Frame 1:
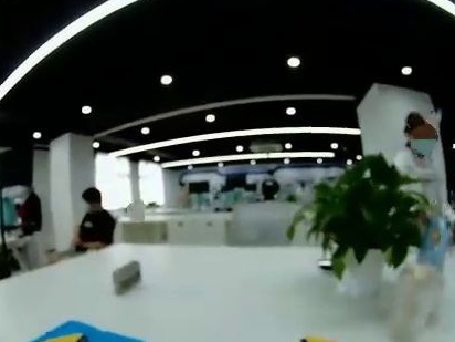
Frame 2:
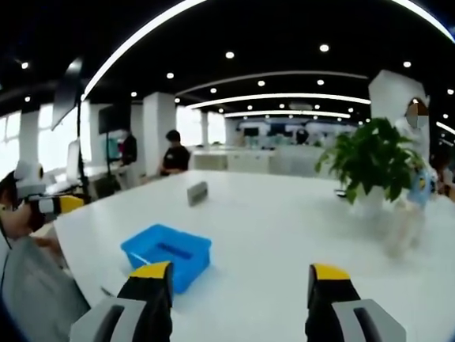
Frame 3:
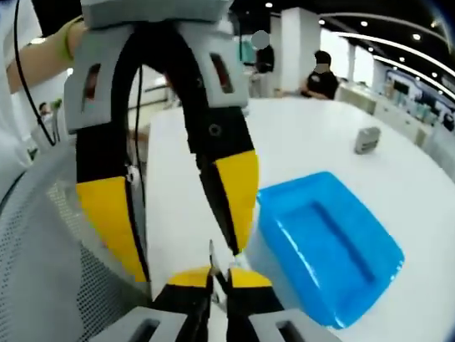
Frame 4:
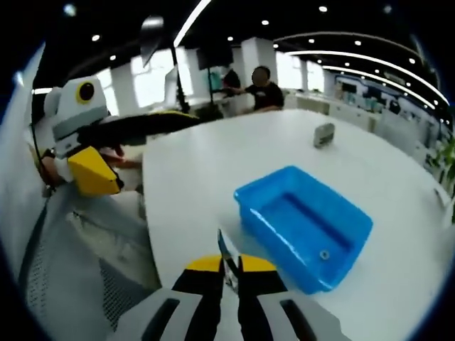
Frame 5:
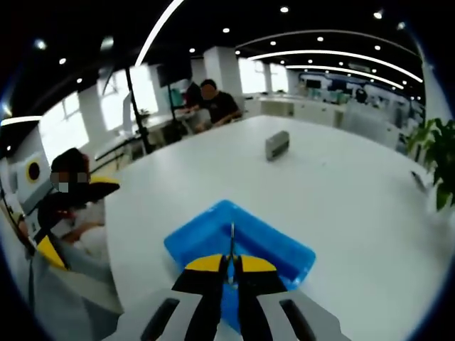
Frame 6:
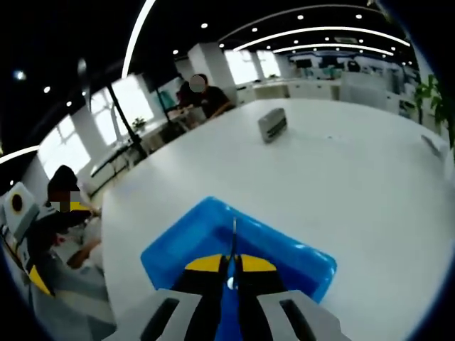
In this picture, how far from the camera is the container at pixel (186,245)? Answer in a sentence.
Measured from the camera, the container at pixel (186,245) is 0.18 metres away.

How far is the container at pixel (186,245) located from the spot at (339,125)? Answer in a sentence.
Measured in 3D, the distance from the container at pixel (186,245) to the spot at (339,125) is 0.52 metres.

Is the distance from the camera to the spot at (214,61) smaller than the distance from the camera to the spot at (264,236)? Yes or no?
no

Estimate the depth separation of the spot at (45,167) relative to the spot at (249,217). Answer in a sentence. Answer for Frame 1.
Seen from the camera, the spot at (45,167) lies further off than the spot at (249,217) by about 2.05 metres.

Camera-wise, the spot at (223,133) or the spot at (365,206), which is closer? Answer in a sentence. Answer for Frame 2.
Weighing the spot at (223,133) against the spot at (365,206) for camera distance, the nearer is the spot at (365,206).

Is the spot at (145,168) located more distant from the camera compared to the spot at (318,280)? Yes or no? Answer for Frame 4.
yes

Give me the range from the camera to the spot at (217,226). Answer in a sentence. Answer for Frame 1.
The camera is separated from the spot at (217,226) by 2.68 metres.

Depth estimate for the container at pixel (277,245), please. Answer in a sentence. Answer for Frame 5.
Seen from the camera, the container at pixel (277,245) lies at a depth of 0.18 metres.

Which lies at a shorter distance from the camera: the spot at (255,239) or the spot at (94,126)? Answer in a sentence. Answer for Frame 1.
The spot at (255,239) and the spot at (94,126) differ in depth, and the closer of them is the spot at (255,239).

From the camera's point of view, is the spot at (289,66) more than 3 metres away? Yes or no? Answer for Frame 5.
yes

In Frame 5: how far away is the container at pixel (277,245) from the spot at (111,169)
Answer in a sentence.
As the crow flies, the spot at (111,169) to the container at pixel (277,245) is 3.67 metres.

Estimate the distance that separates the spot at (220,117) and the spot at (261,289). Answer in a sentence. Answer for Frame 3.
A string stretched from the spot at (220,117) to the spot at (261,289) would measure 0.08 metres.

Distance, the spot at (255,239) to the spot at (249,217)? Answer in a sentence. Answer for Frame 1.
A string stretched from the spot at (255,239) to the spot at (249,217) would measure 0.17 metres.

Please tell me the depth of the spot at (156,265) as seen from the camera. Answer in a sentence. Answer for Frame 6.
Relative to the camera, the spot at (156,265) sits at a depth of 0.15 metres.

